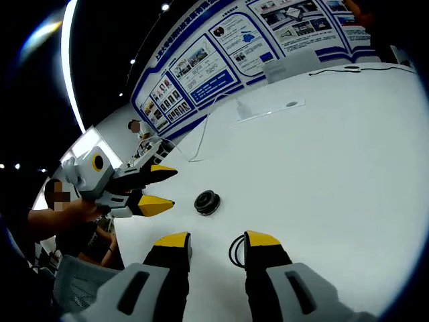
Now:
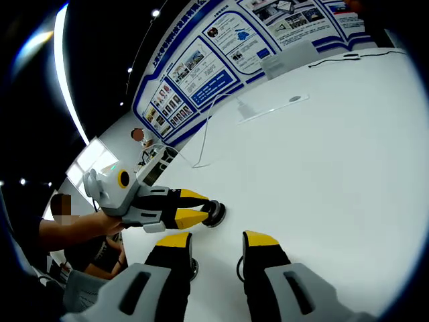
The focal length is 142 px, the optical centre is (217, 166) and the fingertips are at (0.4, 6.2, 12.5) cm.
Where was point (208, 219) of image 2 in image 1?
[202, 207]
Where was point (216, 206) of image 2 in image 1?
[211, 196]
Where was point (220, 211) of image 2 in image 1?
[215, 200]
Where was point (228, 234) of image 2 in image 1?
[222, 222]
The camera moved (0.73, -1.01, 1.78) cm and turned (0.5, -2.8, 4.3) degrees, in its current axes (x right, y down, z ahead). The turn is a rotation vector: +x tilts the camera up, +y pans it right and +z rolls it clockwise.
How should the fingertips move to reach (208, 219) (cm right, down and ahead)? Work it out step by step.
In image 1: (202, 207)
Lens distortion: too large to triangulate
Depth by eye ~ 19.7 cm
Right of the camera ~ -1.2 cm
Down from the camera ~ 7.7 cm
From the fingertips = (right, down, depth) - fingertips = (-1.2, 7.7, 19.7) - (0.4, 6.2, 12.5) = (-1.6, 1.5, 7.2) cm
Between the fingers? no
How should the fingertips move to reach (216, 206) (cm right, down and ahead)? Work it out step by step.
In image 1: (211, 196)
Lens distortion: small
With the camera's turn undone = (211, 196) rotated by (-0.5, 2.8, -4.3) degrees = (220, 197)
Parallax in y = 197 - 206 = -9 px, too small to triangulate
Depth by eye ~ 20.6 cm
Right of the camera = (x - centre x) * depth / focal length = (216 - 217) * 20.6 / 142 = -0.1 cm
Down from the camera = (y - centre y) * depth / focal length = (206 - 166) * 20.6 / 142 = 5.8 cm
From the fingertips = (right, down, depth) - fingertips = (-0.1, 5.8, 20.6) - (0.4, 6.2, 12.5) = (-0.5, -0.4, 8.1) cm
Between the fingers? no
